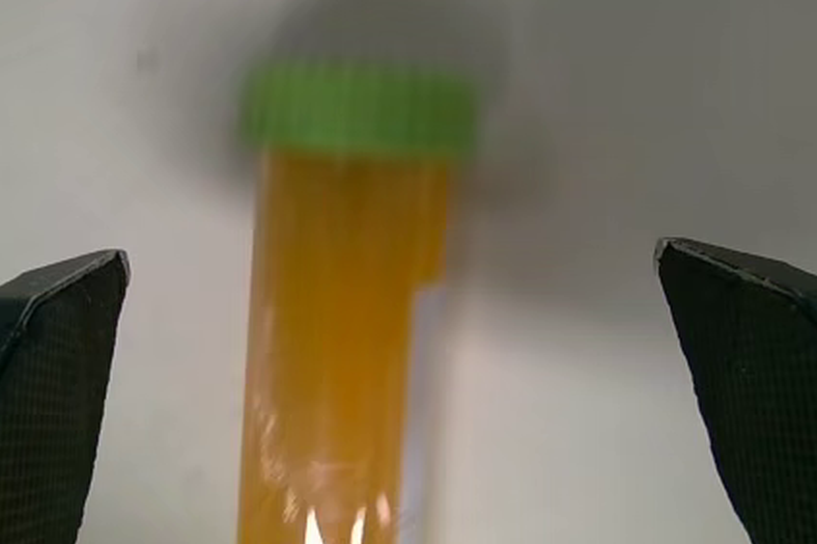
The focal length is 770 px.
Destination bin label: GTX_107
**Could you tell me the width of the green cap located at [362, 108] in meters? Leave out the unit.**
0.013

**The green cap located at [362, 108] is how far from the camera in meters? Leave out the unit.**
0.105

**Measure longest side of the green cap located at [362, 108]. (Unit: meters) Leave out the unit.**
0.040

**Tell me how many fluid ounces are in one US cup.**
One US cup contains 8 US fluid ounces.

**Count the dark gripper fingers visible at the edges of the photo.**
Two fingers

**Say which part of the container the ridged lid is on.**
The ridged lid is on the top end of the orange cylindrical container.

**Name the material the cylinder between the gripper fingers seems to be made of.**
Translucent plastic

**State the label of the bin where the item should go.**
The item should go in the bin labelled GTX_107.

